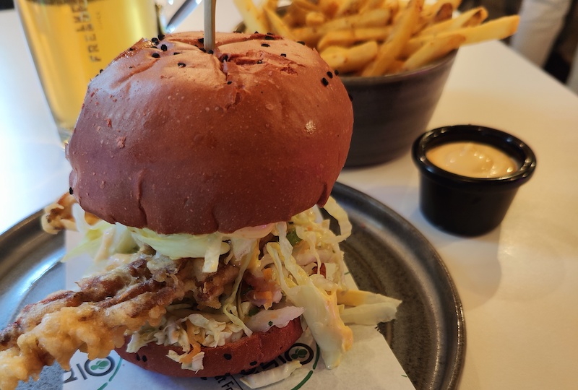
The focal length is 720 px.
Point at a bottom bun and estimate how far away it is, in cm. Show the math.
Pixel: (220, 354)
Opposite edges: (124, 359), (300, 334)
Size in the image = √((300 - 124)² + (359 - 334)²) = 178 px
True size ≈ 7.8 cm
Distance = focal length × true size / size in the image = 720 × 7.8 / 178 = 31.6 cm
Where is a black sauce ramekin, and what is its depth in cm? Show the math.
Pixel: (467, 191)
Opposite edges: (420, 209), (529, 146)
Size in the image = √((529 - 420)² + (209 - 146)²) = 126 px
True size ≈ 7.0 cm
Distance = focal length × true size / size in the image = 720 × 7.0 / 126 = 40.0 cm
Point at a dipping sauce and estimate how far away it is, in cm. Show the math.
Pixel: (472, 159)
Opposite edges: (425, 153), (519, 166)
Size in the image = √((519 - 425)² + (166 - 153)²) = 95 px
True size ≈ 5.4 cm
Distance = focal length × true size / size in the image = 720 × 5.4 / 95 = 40.9 cm
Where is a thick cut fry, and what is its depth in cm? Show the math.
Pixel: (469, 34)
Opposite edges: (403, 48), (517, 24)
Size in the image = √((517 - 403)² + (48 - 24)²) = 116 px
True size ≈ 6.8 cm
Distance = focal length × true size / size in the image = 720 × 6.8 / 116 = 42.2 cm
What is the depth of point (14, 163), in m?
0.48
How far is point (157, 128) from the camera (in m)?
0.27
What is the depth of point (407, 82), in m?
0.42
